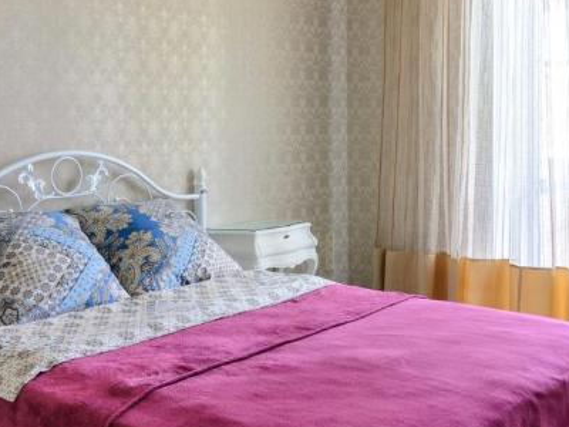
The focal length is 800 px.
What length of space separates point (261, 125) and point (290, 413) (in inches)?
105

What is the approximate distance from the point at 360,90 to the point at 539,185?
1.30 meters

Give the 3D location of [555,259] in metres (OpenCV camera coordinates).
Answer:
(1.39, 0.23, 4.17)

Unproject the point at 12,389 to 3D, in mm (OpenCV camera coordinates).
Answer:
(-782, 499, 2319)

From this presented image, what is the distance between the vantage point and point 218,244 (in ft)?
13.4

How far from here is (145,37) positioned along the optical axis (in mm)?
3823

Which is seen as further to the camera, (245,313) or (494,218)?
(494,218)

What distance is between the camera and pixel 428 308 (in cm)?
314

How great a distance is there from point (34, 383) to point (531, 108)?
2.93 meters

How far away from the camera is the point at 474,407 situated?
2.10 meters

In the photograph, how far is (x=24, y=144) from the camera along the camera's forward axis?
11.1ft

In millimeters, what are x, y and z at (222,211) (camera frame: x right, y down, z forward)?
(-334, -17, 4293)

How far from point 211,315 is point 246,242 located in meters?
1.15

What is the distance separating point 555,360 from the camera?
2.50m

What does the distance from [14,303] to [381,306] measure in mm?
1371

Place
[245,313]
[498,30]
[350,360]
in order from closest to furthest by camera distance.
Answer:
[350,360] → [245,313] → [498,30]

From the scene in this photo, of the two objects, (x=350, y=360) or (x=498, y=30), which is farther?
(x=498, y=30)

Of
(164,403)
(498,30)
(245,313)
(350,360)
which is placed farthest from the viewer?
(498,30)

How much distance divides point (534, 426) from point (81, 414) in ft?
3.92

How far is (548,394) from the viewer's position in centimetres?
230

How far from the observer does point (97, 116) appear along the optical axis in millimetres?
3648

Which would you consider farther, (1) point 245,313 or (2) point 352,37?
(2) point 352,37

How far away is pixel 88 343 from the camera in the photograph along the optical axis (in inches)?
101
